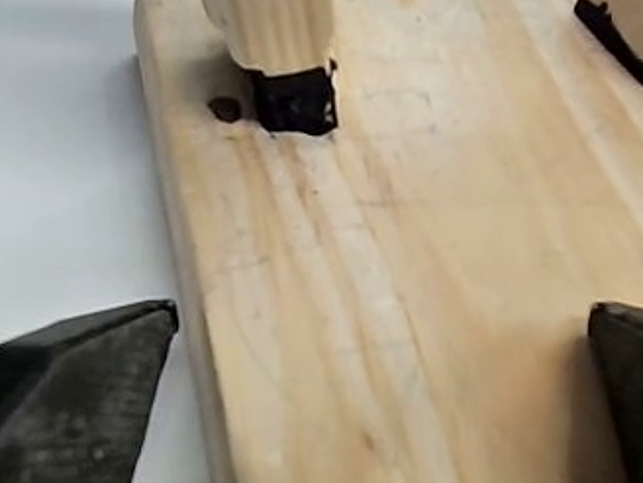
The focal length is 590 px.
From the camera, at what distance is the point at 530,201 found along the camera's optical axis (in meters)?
0.115

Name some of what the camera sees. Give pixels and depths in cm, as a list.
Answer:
- board (487, 338): 9.5 cm

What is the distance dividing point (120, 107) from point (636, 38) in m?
0.128

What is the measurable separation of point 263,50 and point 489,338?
0.065 metres

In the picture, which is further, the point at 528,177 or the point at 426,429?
the point at 528,177

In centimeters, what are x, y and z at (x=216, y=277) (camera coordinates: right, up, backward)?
(-1.7, -0.6, -9.8)

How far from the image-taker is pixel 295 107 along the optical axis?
11.7 centimetres

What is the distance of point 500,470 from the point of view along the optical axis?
82 millimetres

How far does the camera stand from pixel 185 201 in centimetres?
10.7

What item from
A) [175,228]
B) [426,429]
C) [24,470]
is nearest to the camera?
[24,470]

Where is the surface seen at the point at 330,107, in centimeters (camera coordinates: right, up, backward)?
(0.2, 2.7, -11.9)

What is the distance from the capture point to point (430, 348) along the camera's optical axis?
0.307ft

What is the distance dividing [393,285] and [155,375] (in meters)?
0.041

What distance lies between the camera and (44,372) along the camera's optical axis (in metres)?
0.067

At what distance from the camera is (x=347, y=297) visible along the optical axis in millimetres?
98

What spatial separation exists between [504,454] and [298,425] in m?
0.030

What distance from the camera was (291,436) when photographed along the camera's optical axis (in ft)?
0.272

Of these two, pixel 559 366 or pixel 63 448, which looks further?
pixel 559 366
